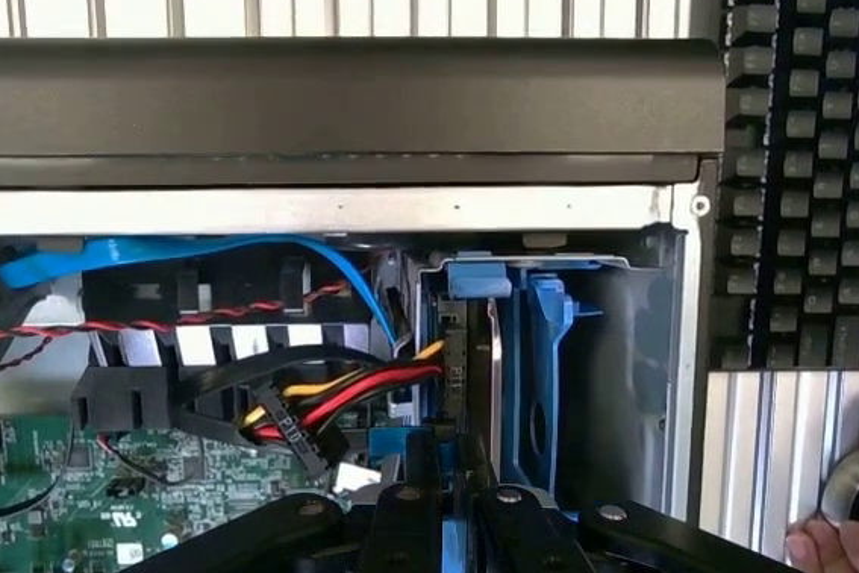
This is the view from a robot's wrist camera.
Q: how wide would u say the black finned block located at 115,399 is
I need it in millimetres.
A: 25 mm
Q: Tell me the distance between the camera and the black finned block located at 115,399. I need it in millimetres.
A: 227 mm
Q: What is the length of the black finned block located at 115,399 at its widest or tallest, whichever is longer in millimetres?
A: 37 mm
